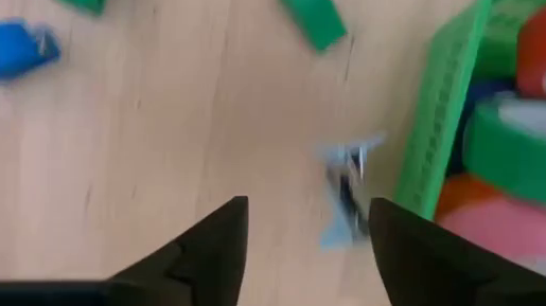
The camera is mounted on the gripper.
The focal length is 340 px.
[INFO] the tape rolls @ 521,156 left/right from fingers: right 8.0 cm
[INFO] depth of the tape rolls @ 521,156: 12.9 cm
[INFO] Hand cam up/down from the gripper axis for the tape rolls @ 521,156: up
